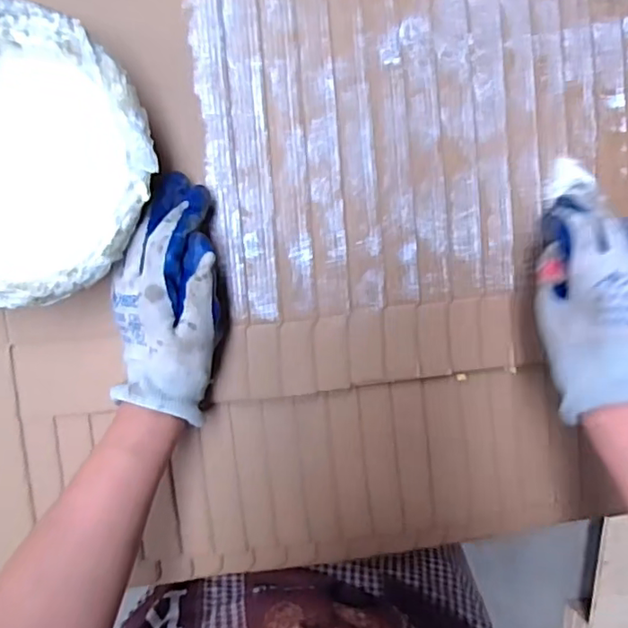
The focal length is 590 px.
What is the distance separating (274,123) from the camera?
1.490 feet

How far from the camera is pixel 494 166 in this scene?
48.7cm

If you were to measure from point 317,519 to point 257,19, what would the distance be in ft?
1.315

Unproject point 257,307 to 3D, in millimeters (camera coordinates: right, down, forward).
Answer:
(-46, -5, 466)

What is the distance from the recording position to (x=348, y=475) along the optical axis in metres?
0.505

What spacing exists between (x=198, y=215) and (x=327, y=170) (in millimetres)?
112

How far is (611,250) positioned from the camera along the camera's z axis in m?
0.388

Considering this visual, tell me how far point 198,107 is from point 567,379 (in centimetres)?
32.3

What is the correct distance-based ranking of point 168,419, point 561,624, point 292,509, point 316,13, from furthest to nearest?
point 561,624
point 292,509
point 316,13
point 168,419

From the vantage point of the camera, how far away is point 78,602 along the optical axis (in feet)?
1.094

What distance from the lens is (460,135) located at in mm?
479

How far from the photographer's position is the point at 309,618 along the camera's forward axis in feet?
1.467

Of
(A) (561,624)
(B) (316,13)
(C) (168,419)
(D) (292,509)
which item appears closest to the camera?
(C) (168,419)

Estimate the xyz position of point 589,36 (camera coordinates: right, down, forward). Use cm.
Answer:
(22.0, -22.3, 50.1)

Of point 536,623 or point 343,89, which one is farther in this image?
point 536,623

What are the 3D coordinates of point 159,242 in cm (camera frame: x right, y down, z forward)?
(-10.4, -4.7, 39.0)

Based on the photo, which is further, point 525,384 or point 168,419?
point 525,384

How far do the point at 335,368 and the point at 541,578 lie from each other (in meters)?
1.268

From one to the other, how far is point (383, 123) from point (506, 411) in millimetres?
264

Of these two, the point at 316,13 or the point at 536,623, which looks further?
the point at 536,623

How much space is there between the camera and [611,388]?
1.242ft

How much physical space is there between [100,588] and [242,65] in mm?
372

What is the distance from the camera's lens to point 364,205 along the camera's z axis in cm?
47.0
